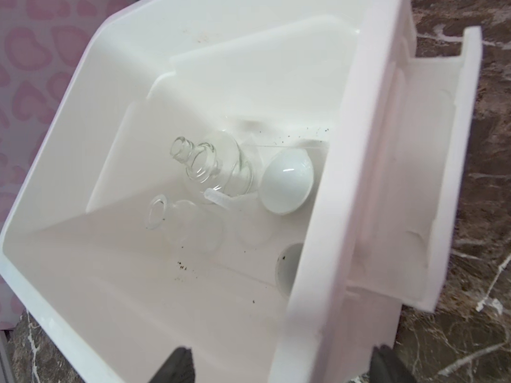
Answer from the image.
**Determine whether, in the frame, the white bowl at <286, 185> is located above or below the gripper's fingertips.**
In the frame, the white bowl at <286, 185> is above the gripper's fingertips.

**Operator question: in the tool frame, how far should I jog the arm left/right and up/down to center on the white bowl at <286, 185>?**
You'd move 1.2 cm right and 6.3 cm down.

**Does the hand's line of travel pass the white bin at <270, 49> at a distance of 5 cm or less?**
no

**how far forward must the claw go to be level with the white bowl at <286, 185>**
23.4 cm more.

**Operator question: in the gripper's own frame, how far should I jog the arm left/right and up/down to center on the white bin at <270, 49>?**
The gripper should go 0.3 cm left and 6.3 cm up.

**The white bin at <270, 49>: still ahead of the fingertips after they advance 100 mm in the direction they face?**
yes

